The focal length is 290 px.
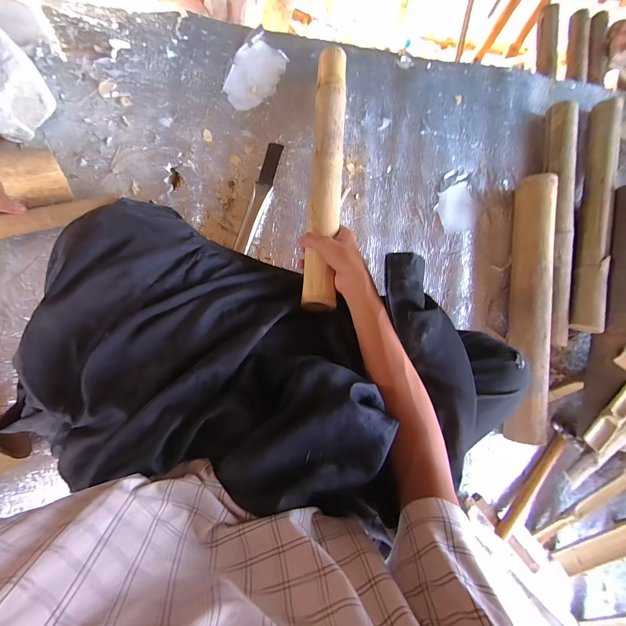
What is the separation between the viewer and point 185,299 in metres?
0.44

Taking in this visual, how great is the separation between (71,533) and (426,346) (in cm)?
41.0

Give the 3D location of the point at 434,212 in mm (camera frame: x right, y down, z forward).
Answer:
(255, -211, 616)

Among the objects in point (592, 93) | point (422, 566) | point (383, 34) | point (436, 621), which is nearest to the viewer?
point (436, 621)

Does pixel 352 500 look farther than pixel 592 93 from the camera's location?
No

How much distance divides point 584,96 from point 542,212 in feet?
1.19

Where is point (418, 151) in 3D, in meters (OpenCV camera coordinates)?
(0.225, -0.342, 0.622)

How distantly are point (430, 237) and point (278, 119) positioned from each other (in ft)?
1.32

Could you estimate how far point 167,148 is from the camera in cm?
58.5

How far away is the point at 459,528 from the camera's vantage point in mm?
300

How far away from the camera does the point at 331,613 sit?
0.24m

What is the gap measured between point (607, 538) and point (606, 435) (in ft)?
0.73

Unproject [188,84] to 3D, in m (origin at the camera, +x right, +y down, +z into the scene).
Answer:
(-0.255, -0.467, 0.599)

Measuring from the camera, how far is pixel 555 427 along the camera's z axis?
1.989 feet

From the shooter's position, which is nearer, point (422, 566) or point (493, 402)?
point (422, 566)

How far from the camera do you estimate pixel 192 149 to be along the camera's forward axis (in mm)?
593

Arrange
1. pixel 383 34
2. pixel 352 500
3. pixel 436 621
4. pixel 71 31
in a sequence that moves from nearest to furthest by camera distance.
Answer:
pixel 436 621
pixel 352 500
pixel 71 31
pixel 383 34

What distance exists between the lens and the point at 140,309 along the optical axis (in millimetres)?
420

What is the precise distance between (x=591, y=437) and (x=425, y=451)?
1.246ft

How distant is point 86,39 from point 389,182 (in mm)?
665

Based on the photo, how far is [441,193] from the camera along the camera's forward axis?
616mm

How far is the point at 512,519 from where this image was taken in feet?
1.87

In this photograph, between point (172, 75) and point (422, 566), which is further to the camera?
point (172, 75)
